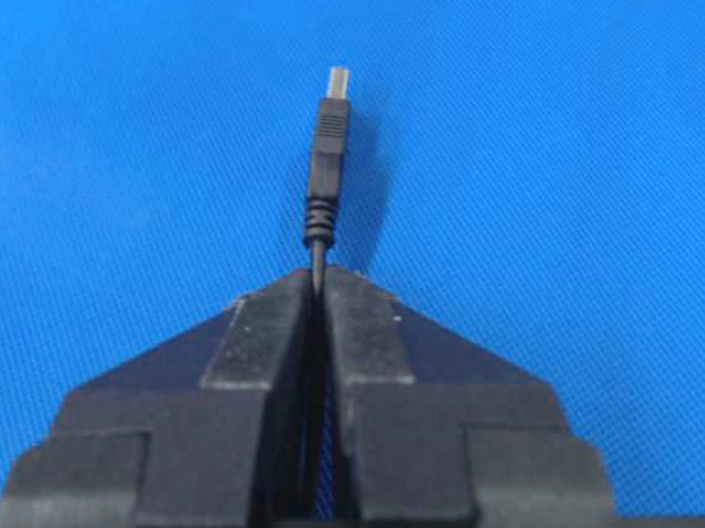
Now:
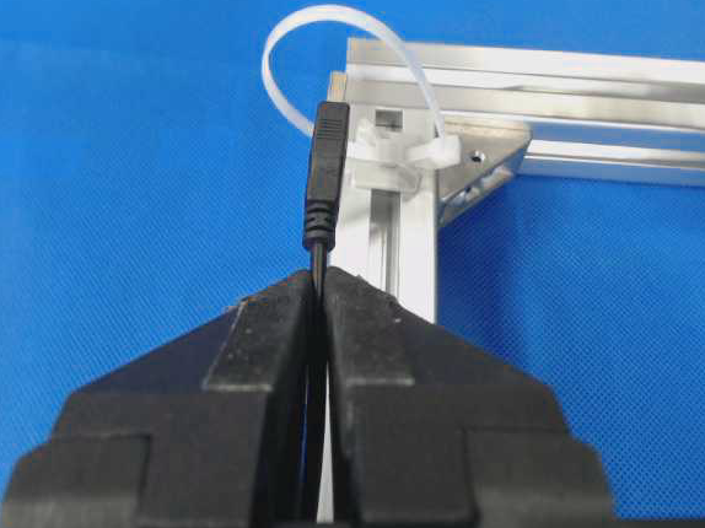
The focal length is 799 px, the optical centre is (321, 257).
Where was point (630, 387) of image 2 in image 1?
out of view
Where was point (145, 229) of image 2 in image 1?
out of view
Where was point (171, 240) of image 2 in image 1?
[639, 10]
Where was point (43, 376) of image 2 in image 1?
[507, 120]
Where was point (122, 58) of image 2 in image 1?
out of view
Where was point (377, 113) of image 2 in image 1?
out of view
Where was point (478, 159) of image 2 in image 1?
out of view
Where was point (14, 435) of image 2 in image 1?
[479, 172]
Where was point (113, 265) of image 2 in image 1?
[575, 26]
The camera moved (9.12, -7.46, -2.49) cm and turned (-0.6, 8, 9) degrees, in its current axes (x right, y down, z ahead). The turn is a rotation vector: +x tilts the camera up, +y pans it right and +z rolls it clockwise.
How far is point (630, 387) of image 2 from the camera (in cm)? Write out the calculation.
Match in image 1: out of view, so can't triangulate
Estimated depth: about 22.7 cm
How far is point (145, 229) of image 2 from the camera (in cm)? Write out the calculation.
Match in image 1: out of view, so can't triangulate
Estimated depth: about 25.3 cm
